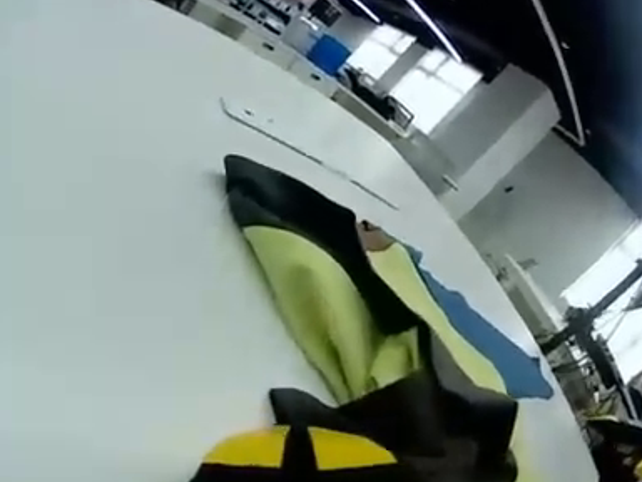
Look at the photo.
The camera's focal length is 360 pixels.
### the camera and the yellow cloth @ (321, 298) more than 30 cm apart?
nope

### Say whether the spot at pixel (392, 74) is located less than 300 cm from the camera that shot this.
nope

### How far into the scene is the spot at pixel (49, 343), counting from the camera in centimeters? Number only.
7.8

